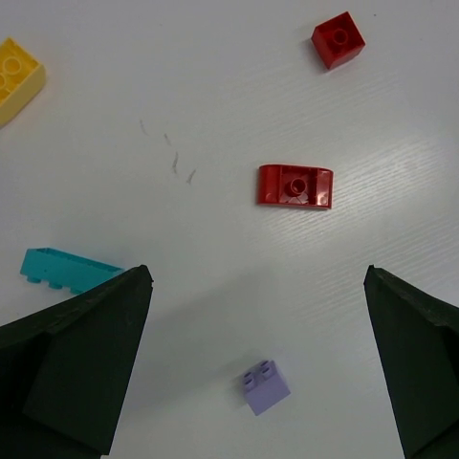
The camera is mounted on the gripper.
The range from the camera to the yellow brick is 0.28 metres.
The breadth of the small purple lego at (264, 384) is about 0.03 metres.
The distance from the camera to the cyan lego at (76, 273) is 0.27 metres.
